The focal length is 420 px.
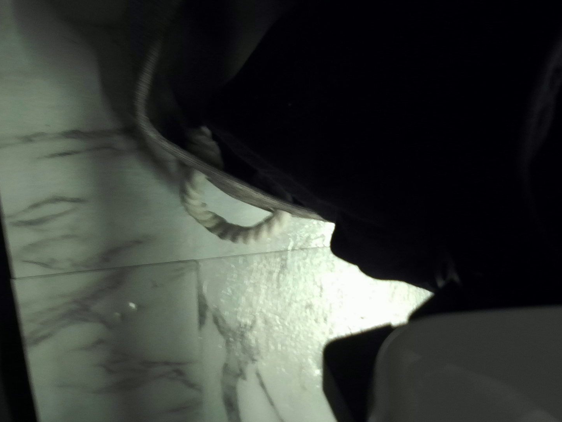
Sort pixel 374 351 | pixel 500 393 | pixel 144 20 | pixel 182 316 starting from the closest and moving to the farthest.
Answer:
pixel 500 393, pixel 374 351, pixel 144 20, pixel 182 316

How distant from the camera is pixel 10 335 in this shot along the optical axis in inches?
15.79

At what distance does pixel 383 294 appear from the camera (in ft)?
1.71

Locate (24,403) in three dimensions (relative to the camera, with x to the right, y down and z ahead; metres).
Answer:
(-0.241, 0.182, 0.416)

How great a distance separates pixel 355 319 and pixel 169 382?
0.738ft

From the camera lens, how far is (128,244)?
0.41 meters

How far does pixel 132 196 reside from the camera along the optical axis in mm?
404

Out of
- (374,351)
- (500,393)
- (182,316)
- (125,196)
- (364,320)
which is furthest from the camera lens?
(364,320)

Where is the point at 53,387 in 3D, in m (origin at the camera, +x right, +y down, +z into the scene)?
(-0.218, 0.169, 0.421)

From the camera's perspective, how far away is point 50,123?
37.2 centimetres

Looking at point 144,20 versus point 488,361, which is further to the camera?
point 144,20

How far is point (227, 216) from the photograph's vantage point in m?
0.43

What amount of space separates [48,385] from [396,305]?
0.39 metres

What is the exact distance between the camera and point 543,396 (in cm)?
5.8

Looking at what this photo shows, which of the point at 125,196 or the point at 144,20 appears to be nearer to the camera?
the point at 144,20

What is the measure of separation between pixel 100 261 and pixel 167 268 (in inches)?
2.38

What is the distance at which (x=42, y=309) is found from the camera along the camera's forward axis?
1.320ft

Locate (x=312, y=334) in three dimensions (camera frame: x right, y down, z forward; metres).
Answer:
(0.039, 0.149, 0.501)

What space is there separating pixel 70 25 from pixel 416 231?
359 mm

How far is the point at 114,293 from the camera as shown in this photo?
419mm

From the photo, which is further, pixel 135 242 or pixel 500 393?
pixel 135 242

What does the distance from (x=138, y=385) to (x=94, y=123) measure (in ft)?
0.87
